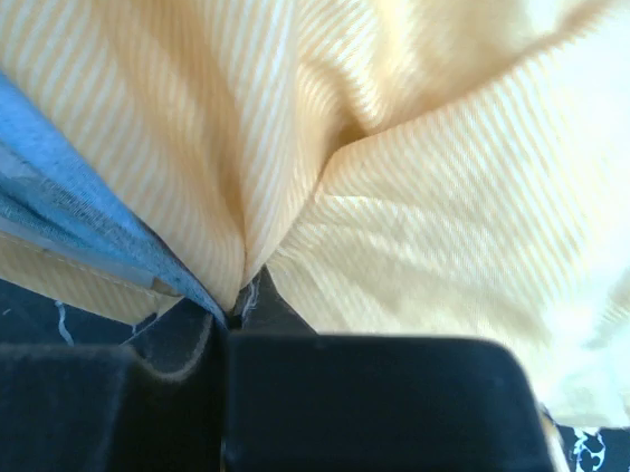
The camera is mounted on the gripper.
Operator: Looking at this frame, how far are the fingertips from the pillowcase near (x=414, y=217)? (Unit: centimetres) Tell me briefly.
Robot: The distance from the fingertips to the pillowcase near (x=414, y=217) is 7 cm.
